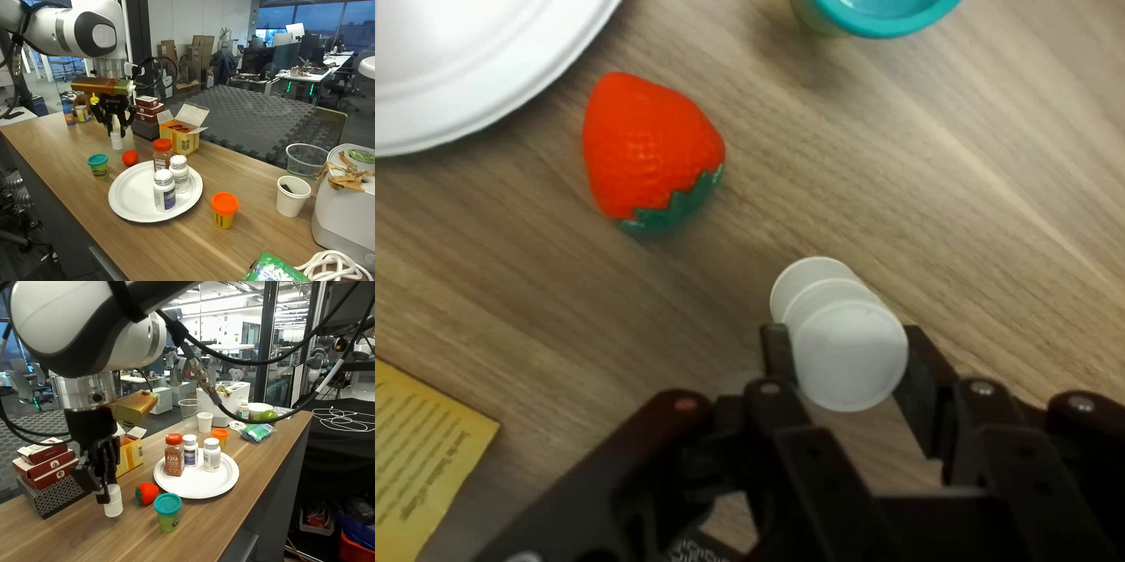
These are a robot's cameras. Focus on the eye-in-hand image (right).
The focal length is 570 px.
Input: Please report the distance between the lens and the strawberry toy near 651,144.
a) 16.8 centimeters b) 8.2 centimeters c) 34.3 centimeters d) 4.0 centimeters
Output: a)
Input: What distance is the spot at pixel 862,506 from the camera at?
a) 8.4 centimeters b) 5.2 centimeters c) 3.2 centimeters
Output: a)
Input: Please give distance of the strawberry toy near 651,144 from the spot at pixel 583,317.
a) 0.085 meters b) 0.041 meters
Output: a)
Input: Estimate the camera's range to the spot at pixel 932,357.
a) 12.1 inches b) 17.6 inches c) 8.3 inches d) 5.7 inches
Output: d)
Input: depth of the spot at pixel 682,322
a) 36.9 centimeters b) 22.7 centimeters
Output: b)
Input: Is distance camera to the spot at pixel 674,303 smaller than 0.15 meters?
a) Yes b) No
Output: b)
